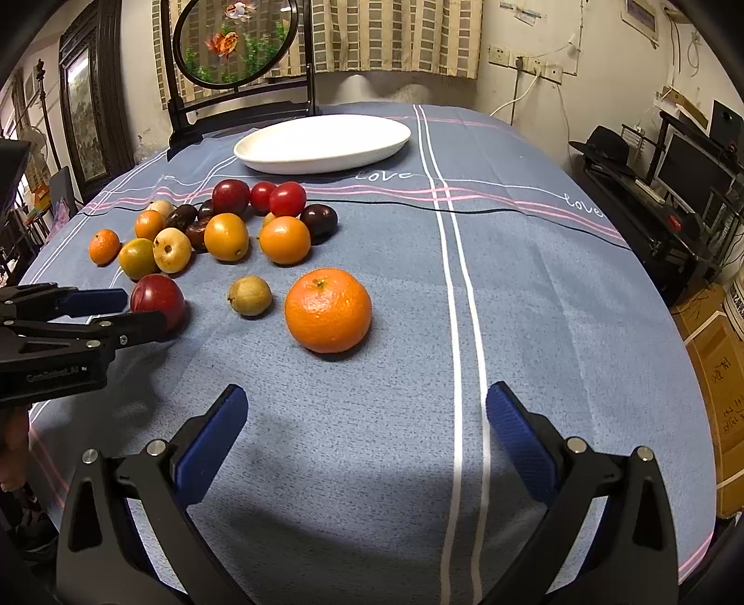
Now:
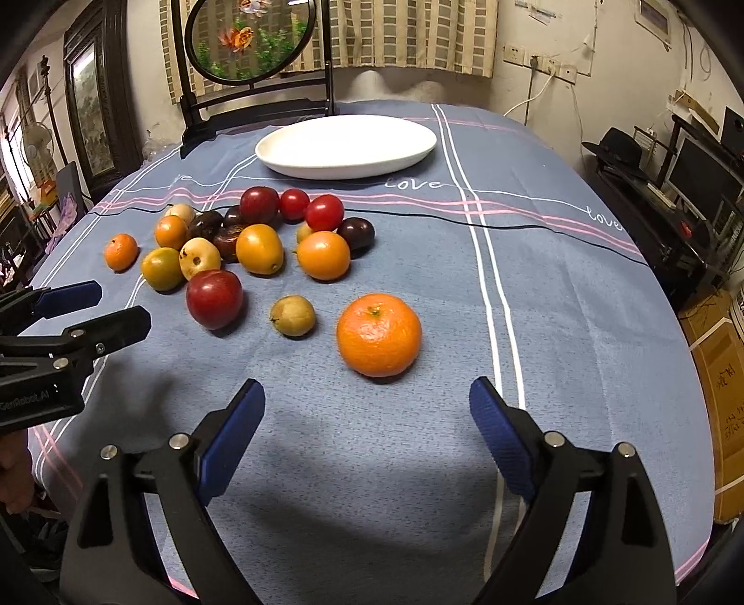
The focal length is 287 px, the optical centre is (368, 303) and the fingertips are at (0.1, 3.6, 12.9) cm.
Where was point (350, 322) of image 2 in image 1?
[295, 294]
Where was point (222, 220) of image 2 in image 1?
[196, 213]
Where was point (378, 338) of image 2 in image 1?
[320, 308]
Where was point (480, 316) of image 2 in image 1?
[440, 295]
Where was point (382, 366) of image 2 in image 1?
[326, 338]
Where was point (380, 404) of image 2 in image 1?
[328, 381]
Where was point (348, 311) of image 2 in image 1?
[296, 285]
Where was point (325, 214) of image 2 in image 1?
[287, 200]
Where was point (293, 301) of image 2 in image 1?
[249, 280]
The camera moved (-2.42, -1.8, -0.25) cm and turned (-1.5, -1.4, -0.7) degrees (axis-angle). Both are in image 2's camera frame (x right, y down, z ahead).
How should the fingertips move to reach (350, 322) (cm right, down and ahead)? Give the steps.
Match in image 1: (295, 294)
Lens distortion: small
With the camera's turn undone = (295, 294) rotated by (1.5, 1.4, 0.7) degrees = (302, 286)
Parallax in x = 302 - 350 = -48 px
Pixels from centre = 302 - 368 = -66 px
Depth = (focal length × move right - pixels from centre × move ahead) / parallax = (287 × (-2.42) - (-66) × (-0.25)) / (-48) = (-694.54 - 16.5) / (-48) = -711.04 / (-48) = 14.8 cm
Right of the camera = (x - centre x) × depth / focal length = (350 - 368) × 14.8 / 287 = -0.9 cm
Down from the camera = (y - centre y) × depth / focal length = (322 - 303) × 14.8 / 287 = 1.0 cm
From the fingertips = (right, down, depth) - fingertips = (-0.9, 1.0, 14.8) - (0.1, 3.6, 12.9) = (-1.0, -2.6, 1.9) cm
Between the fingers? no
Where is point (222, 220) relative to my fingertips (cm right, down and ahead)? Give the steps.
Match in image 1: (196, 213)
Lens distortion: too large to triangulate
Depth ≈ 24.6 cm
Right of the camera ≈ -14.3 cm
Down from the camera ≈ -8.1 cm
From the fingertips = (right, down, depth) - fingertips = (-14.3, -8.1, 24.6) - (0.1, 3.6, 12.9) = (-14.4, -11.7, 11.7) cm
Between the fingers? no
